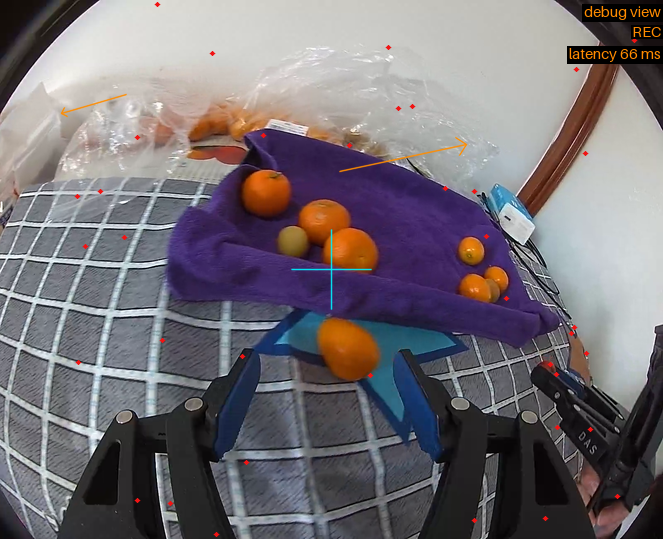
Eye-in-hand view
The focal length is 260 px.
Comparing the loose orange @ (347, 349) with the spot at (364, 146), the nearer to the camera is the loose orange @ (347, 349).
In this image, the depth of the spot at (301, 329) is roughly 6.3in.
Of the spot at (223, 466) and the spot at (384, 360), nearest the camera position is the spot at (223, 466).
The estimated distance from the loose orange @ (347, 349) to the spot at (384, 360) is 1.8in.
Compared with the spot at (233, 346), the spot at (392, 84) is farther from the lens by 6.3in.
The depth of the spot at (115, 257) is 5.5in.
